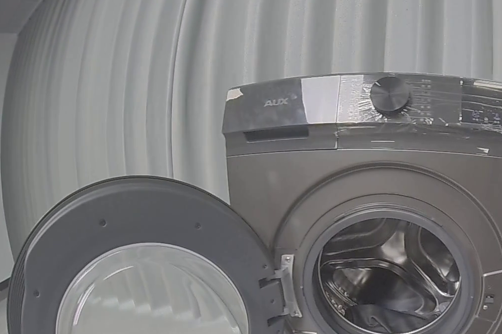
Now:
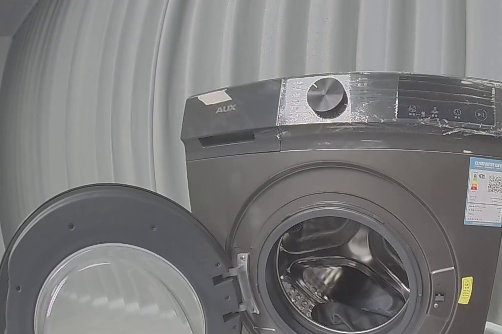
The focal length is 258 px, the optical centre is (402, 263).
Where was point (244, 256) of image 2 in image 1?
[288, 257]
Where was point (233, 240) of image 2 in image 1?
[278, 241]
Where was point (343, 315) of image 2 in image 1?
[380, 317]
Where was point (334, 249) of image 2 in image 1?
[367, 250]
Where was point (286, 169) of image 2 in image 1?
[343, 168]
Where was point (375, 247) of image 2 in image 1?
[410, 249]
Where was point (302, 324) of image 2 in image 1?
[343, 327]
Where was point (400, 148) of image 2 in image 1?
[462, 152]
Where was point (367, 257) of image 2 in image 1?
[401, 259]
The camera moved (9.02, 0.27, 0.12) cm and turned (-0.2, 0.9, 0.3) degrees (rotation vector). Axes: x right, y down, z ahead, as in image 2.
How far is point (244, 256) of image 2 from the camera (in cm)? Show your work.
Match in image 1: (288, 257)
Lens distortion: too large to triangulate
Depth ≈ 46.0 cm
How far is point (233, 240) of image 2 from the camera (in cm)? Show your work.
Match in image 1: (278, 241)
Lens distortion: too large to triangulate
Depth ≈ 45.1 cm
